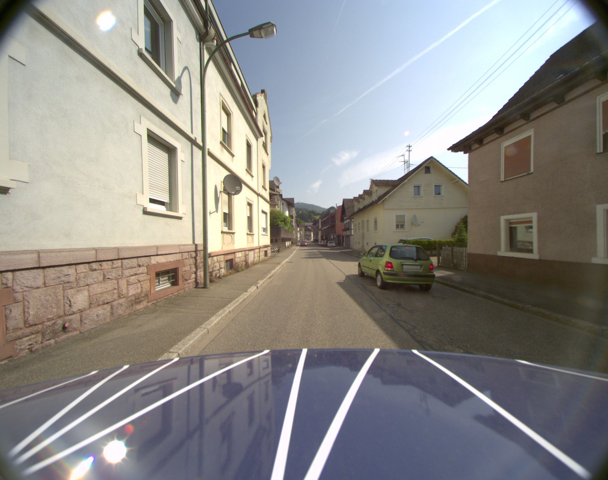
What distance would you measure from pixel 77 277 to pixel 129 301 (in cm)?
107

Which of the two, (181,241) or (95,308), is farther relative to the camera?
(181,241)

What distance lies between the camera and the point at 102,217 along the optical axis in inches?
145

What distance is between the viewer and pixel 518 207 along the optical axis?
723cm

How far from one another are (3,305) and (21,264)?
493mm

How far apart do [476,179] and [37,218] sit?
41.1 feet

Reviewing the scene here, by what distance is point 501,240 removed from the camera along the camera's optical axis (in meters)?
7.90

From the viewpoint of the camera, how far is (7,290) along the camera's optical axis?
8.11ft

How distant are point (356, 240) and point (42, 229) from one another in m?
30.6

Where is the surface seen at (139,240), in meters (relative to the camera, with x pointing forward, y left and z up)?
(4.42, 3.43, 0.03)

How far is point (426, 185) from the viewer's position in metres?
19.6

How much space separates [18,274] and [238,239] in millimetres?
7936

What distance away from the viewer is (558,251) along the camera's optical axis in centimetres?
610

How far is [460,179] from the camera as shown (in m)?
19.0

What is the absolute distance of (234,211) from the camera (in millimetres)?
10014

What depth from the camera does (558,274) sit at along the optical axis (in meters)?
6.14

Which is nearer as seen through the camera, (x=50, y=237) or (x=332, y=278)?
(x=50, y=237)

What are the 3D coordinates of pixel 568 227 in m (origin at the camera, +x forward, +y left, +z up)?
(5.88, -7.23, 0.41)

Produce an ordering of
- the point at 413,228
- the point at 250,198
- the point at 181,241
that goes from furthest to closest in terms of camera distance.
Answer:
the point at 413,228, the point at 250,198, the point at 181,241

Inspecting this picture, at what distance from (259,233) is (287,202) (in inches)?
1741

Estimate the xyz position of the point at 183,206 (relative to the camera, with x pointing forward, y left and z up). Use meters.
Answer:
(6.01, 3.42, 1.00)

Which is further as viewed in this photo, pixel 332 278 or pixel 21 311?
pixel 332 278

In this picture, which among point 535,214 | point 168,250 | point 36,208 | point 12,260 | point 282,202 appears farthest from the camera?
point 282,202
